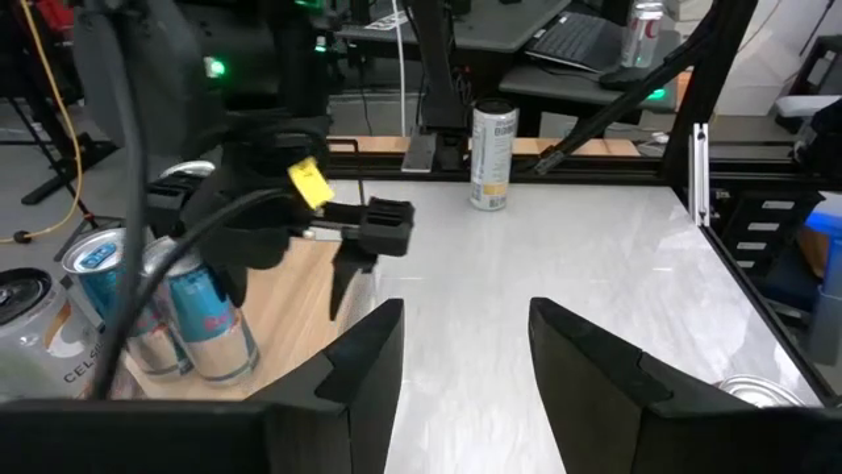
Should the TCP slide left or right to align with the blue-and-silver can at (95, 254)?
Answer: left
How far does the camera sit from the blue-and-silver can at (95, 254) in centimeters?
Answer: 30.1 centimeters
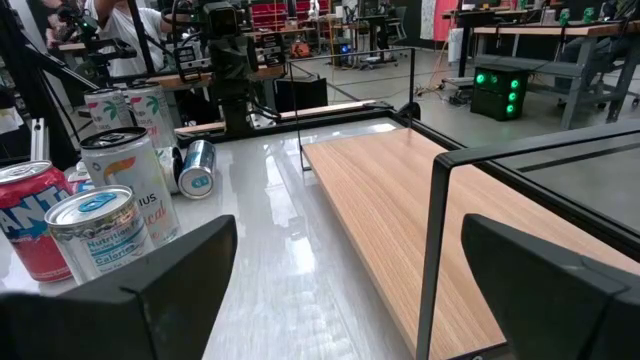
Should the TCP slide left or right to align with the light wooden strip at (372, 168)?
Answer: right
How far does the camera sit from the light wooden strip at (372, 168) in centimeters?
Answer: 44.0 centimeters
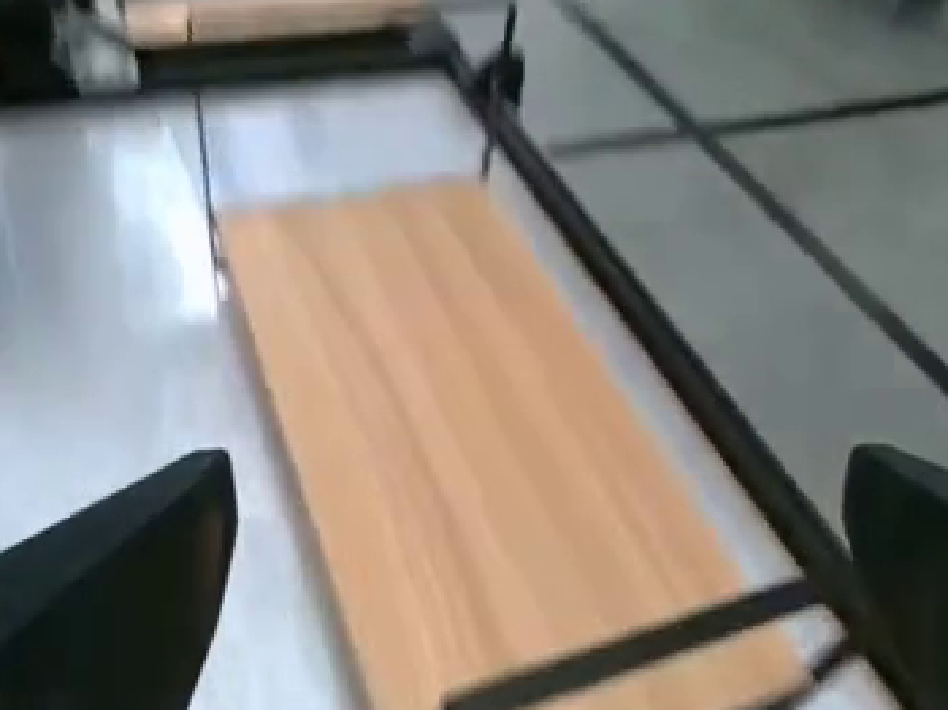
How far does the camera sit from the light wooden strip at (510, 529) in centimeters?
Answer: 45.0 centimeters
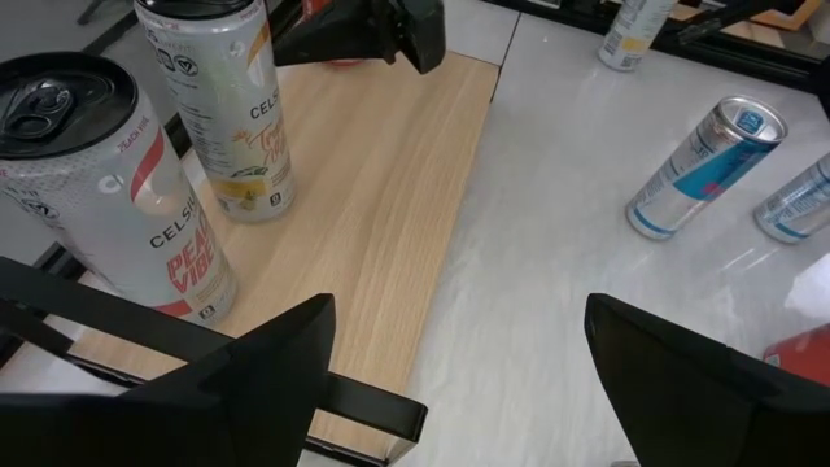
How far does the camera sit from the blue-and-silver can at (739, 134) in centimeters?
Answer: 30.7 centimeters
